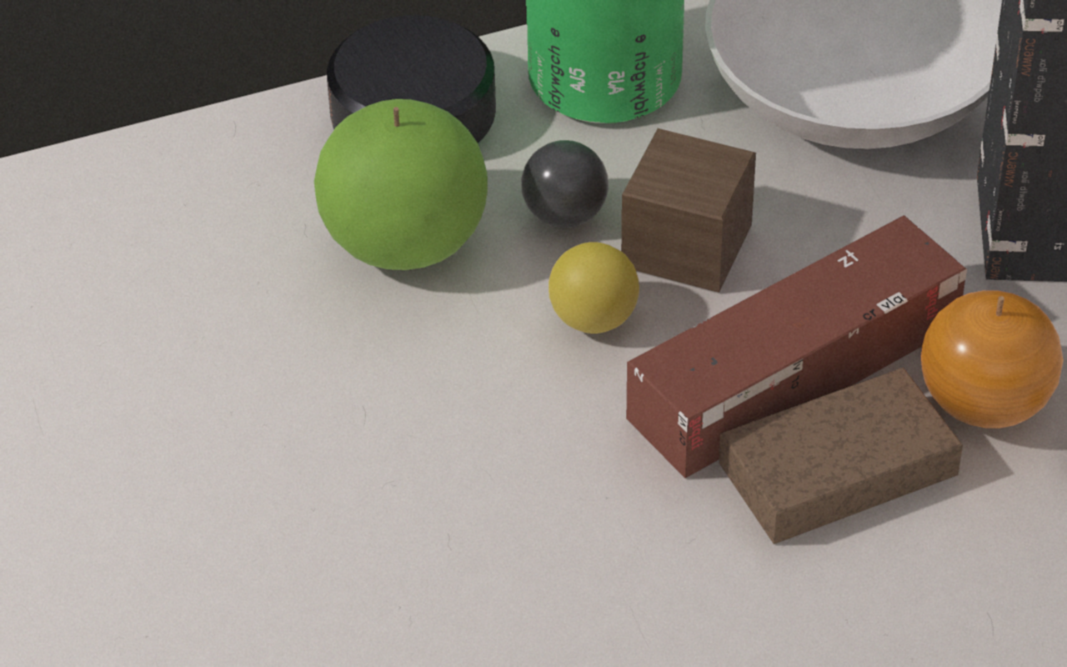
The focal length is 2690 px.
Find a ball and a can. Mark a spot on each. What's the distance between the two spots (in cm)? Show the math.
Ball: at (593, 288), depth ≈ 124.1 cm
Can: at (414, 70), depth ≈ 135.2 cm
Gap in the image plane ≈ 14.2 cm
Depth gap = 135.2 - 124.1 = 11.1 cm
Straight-line distance = √(gap in the image plane² + depth gap²) = √(14.2² + 11.1²) = 18.0 cm
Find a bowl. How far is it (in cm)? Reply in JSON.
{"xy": [856, 64], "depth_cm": 139.7}
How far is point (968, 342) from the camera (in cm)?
119.1
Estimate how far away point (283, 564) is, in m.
1.178
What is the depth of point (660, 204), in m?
1.261
